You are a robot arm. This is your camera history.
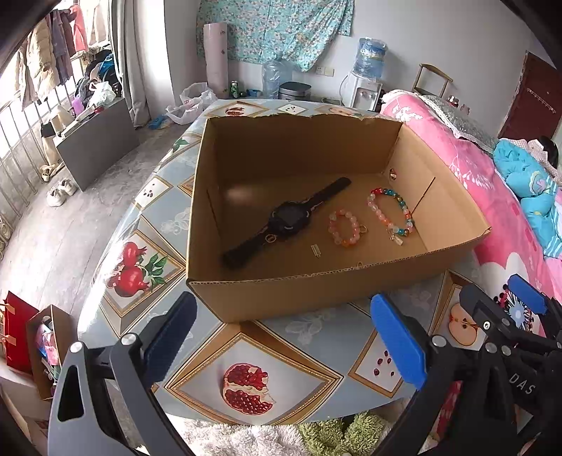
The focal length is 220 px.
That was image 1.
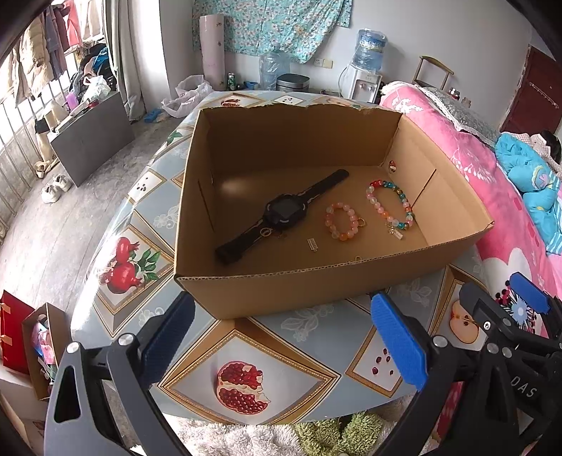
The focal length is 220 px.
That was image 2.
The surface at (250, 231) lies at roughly 28.5 cm from the camera.
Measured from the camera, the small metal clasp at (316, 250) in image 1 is 28.3 cm away.
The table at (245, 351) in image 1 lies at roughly 18.3 cm from the camera.
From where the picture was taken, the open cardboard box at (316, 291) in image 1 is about 15.5 cm away.
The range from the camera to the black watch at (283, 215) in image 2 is 29.3 cm.
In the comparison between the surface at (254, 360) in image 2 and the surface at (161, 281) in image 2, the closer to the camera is the surface at (254, 360) in image 2.
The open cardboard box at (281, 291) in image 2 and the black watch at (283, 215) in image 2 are 15.9 cm apart.
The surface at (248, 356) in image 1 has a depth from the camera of 18.0 cm.
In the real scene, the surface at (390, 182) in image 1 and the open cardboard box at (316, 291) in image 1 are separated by 31.5 cm, point to point.
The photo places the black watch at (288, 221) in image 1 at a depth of 29.9 cm.
